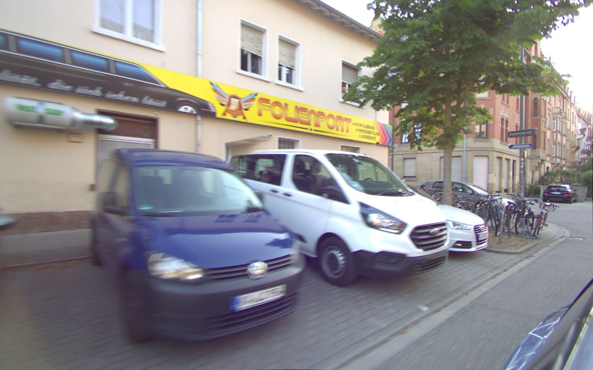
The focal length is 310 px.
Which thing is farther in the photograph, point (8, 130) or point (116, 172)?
point (8, 130)

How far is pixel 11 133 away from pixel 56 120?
2.99ft

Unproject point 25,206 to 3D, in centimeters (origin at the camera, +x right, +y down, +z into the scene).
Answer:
(-559, 50, 642)

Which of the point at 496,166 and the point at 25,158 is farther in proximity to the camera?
the point at 496,166

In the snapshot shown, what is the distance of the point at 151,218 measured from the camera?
2.86m

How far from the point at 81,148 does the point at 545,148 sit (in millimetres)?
43563

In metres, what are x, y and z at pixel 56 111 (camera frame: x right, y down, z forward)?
(-4.88, -1.39, 6.32)

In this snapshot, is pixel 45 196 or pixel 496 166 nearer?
pixel 45 196

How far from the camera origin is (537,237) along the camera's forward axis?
27.4 ft

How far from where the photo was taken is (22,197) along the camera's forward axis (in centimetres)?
639

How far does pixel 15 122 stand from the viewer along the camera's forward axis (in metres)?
6.00

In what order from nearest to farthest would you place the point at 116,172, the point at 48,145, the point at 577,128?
1. the point at 116,172
2. the point at 48,145
3. the point at 577,128

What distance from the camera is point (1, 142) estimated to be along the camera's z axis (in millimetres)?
6186

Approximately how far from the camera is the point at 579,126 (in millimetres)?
57525

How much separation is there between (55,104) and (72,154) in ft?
3.69

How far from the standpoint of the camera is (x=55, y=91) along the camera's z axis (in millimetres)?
6732

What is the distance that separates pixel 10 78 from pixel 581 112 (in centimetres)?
8184

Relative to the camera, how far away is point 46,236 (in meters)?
6.17

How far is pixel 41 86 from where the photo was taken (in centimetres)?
644

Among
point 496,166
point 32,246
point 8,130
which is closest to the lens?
point 32,246

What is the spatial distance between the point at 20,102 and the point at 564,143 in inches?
2434

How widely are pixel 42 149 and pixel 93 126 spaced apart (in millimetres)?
1075

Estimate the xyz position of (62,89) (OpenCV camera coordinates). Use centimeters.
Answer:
(-502, -194, 669)
